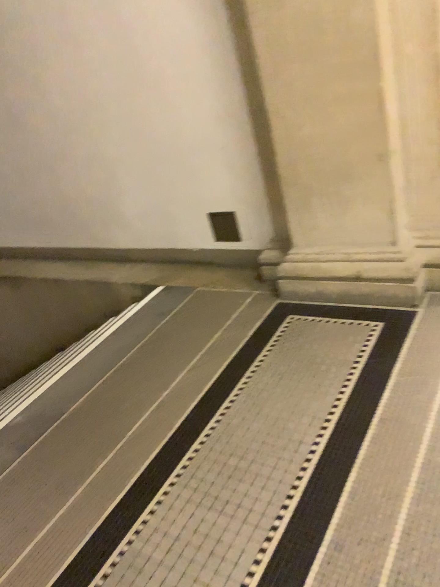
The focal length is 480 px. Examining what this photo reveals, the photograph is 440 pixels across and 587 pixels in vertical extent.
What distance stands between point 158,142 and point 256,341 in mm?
1472

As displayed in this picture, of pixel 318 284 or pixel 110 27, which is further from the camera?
pixel 110 27

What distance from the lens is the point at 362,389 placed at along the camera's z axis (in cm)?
192

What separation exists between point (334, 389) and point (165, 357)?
921 millimetres

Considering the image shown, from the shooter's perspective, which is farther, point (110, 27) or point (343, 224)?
point (110, 27)

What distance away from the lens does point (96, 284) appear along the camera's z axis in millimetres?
3766

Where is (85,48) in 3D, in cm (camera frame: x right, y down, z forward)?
(-83, -147, 298)

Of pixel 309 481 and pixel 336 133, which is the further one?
pixel 336 133

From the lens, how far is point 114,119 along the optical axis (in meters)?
3.15

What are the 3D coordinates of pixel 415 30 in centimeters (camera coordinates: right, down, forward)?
(79, -103, 195)

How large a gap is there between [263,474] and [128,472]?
1.75ft

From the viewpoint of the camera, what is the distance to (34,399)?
251 cm

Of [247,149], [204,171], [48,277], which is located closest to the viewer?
[247,149]

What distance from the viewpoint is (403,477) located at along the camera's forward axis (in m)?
1.52

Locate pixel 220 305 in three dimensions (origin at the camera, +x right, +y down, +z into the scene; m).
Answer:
(0.01, 0.10, 2.85)

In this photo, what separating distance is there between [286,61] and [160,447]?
5.61ft

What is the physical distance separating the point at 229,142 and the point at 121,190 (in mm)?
1012

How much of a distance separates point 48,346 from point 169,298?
80.5 inches

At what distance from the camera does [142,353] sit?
2.61m

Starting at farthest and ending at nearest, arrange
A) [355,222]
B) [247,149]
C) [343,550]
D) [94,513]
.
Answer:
[247,149], [355,222], [94,513], [343,550]

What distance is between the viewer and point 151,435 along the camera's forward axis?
1995 mm

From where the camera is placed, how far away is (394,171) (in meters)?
2.23

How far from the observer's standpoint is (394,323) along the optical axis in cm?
224
